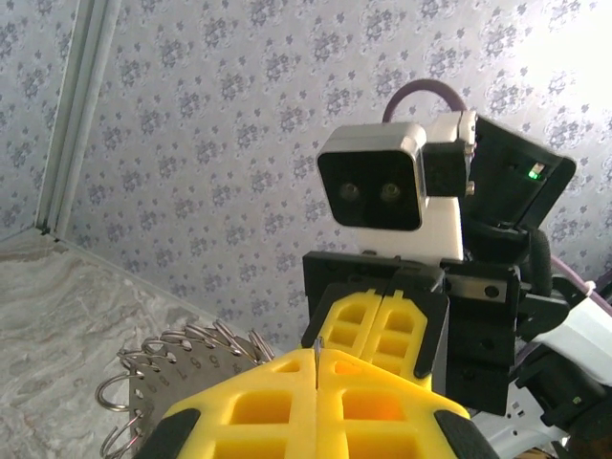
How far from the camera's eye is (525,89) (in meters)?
0.59

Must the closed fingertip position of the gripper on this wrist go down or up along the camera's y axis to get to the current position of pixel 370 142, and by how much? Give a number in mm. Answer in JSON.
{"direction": "up", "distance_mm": 70}

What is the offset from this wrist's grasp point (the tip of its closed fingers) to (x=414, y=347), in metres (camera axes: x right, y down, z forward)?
(0.036, 0.007, 0.041)

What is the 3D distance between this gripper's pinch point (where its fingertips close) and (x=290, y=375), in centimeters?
1.8

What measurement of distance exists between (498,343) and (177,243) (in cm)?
72.1

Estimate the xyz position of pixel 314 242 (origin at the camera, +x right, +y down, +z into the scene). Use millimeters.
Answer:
(7, 24, 745)

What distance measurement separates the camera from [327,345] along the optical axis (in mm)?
143

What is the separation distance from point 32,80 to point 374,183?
667 millimetres

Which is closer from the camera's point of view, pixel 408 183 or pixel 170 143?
pixel 408 183

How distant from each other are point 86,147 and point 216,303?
0.41 metres

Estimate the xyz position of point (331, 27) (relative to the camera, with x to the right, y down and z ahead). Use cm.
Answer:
(3.3, -32.1, 59.0)

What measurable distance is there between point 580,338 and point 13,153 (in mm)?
826

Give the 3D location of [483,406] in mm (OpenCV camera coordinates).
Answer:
(80, 82, 172)

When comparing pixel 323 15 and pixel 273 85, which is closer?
pixel 323 15

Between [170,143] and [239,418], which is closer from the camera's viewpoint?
[239,418]

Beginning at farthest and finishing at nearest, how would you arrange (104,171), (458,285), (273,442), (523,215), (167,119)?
(104,171), (167,119), (523,215), (458,285), (273,442)

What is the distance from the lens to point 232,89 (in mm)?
650

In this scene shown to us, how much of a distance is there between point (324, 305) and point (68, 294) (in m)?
0.66

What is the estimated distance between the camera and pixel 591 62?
0.56m

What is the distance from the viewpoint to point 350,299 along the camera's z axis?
0.16 metres

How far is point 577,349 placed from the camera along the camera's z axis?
340 millimetres

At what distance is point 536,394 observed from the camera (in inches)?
16.30

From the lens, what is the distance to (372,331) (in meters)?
0.14

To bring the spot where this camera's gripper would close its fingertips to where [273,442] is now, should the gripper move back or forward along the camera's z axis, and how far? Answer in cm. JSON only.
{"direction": "back", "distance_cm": 3.5}

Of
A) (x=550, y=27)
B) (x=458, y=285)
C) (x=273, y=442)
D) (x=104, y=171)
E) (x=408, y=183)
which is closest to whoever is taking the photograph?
(x=273, y=442)

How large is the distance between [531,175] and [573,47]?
49.8 cm

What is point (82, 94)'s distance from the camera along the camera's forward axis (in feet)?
2.19
